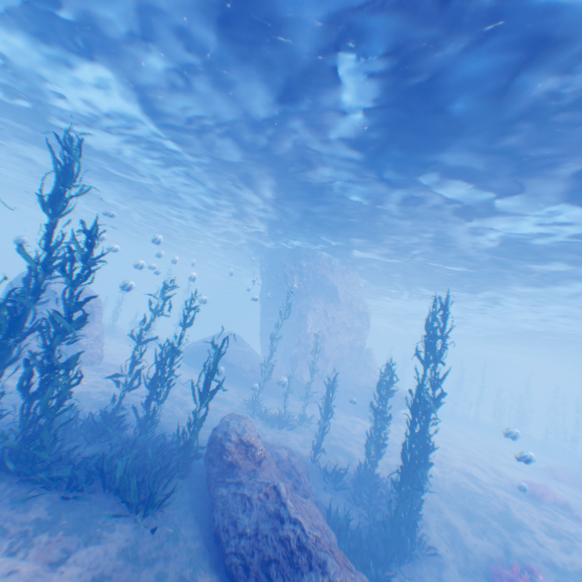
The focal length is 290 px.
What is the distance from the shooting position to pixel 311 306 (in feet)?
82.3

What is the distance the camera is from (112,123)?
1477cm

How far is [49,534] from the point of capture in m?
5.64

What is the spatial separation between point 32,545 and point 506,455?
31.9m

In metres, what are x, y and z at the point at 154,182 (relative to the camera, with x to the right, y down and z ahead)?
(-9.80, -7.78, 20.84)

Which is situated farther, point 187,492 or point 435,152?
point 435,152

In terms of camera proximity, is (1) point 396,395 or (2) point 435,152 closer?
(2) point 435,152

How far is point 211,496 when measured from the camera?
820 centimetres

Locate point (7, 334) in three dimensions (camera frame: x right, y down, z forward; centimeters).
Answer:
(-698, 106, 717)

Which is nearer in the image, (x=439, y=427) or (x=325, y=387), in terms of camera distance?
(x=325, y=387)

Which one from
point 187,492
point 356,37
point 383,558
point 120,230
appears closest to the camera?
point 356,37

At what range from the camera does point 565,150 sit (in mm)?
9164

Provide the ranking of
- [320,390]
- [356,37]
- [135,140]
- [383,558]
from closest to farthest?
1. [356,37]
2. [383,558]
3. [135,140]
4. [320,390]

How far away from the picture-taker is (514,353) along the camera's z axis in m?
53.5

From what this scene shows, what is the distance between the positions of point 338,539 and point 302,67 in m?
14.5

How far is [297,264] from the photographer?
25.4m

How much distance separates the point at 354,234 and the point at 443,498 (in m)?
15.3

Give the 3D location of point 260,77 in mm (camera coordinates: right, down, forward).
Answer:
(-1007, -7048, 9617)

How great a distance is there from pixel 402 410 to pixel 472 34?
34.8m

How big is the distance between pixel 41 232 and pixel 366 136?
88525 millimetres

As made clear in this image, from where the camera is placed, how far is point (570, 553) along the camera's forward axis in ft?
36.0

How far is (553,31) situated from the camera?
636cm

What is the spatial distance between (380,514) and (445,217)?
1368cm
